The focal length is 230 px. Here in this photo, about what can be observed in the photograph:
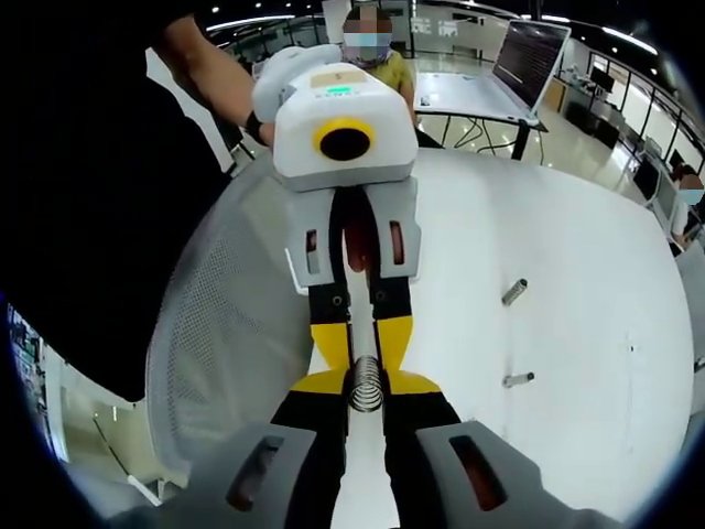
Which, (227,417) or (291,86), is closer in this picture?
(291,86)

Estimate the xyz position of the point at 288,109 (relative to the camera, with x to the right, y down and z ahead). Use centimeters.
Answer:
(-3.2, -6.9, 8.0)

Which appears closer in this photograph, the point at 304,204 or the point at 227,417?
the point at 304,204

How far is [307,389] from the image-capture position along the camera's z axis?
8.7 centimetres

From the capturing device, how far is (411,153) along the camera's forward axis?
107 millimetres

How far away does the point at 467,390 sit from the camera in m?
0.237

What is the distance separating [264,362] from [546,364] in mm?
416

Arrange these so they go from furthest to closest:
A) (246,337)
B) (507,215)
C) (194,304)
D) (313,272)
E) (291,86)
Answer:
(507,215) > (246,337) > (194,304) > (313,272) > (291,86)

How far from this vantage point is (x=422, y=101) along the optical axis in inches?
14.77

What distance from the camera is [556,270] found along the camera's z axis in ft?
0.974

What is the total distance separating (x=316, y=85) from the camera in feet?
0.259

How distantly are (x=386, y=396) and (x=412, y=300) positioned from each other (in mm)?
232

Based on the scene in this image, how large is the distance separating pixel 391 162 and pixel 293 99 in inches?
2.32

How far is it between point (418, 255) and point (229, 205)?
0.237 meters

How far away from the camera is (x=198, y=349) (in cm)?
21.2

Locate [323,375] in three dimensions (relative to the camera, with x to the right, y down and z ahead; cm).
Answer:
(-1.9, 5.0, 10.2)

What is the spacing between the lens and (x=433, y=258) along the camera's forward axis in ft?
1.110

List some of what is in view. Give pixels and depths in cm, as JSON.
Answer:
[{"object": "spring coil", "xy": [366, 388], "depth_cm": 10.5}]
